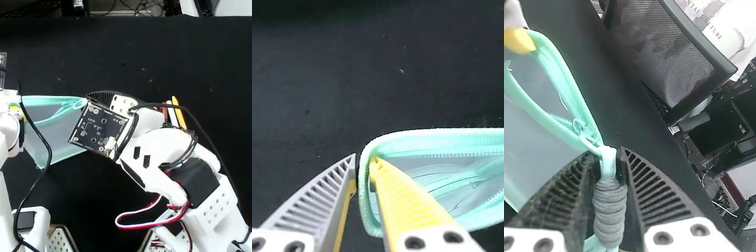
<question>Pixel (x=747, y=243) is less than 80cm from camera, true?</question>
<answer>Nope.</answer>
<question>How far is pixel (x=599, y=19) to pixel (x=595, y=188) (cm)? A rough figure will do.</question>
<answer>They're about 58cm apart.</answer>
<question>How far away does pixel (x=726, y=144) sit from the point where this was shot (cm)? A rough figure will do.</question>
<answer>Somewhere near 149cm.</answer>
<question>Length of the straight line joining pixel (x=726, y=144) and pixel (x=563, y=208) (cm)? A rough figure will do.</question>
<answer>It's about 154cm.</answer>
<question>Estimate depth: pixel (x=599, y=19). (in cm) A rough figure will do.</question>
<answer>That's 61cm.</answer>
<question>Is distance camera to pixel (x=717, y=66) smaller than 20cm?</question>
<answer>Nope.</answer>
